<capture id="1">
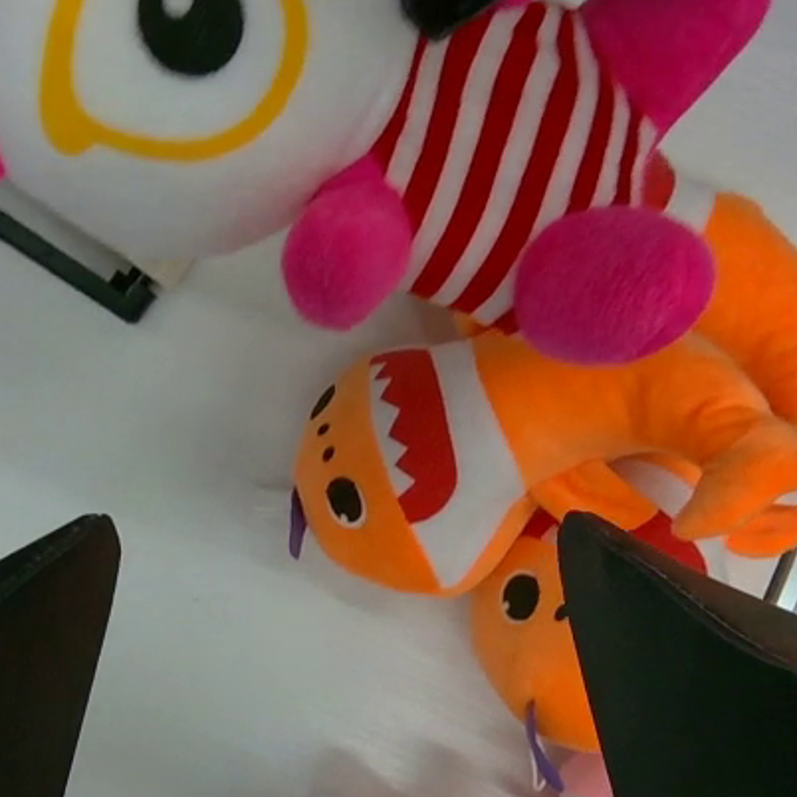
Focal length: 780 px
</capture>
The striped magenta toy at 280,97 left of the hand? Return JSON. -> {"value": true}
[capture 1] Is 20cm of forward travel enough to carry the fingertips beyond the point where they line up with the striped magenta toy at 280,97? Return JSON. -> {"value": true}
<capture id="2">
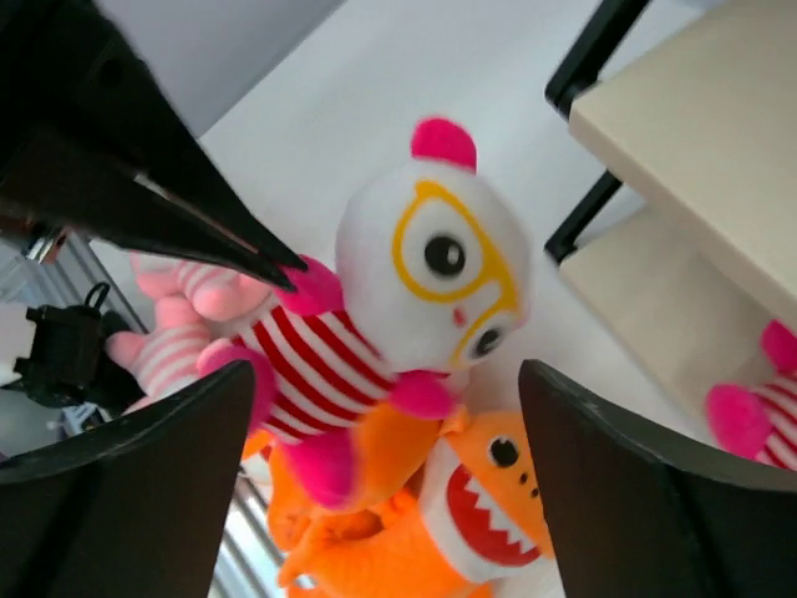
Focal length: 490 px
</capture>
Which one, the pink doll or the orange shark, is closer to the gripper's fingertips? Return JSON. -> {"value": "pink doll"}
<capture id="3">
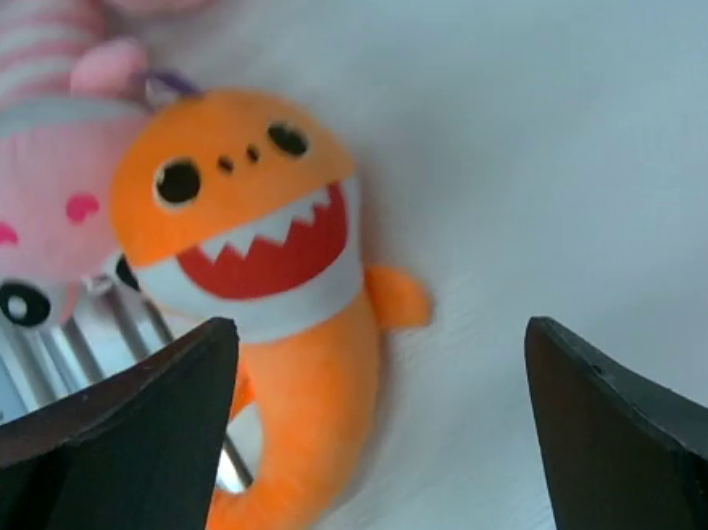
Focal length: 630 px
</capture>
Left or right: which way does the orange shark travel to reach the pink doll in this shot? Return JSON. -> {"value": "left"}
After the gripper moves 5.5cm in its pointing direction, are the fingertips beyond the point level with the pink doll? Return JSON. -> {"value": false}
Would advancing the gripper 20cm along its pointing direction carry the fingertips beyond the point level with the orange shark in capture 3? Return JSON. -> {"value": true}
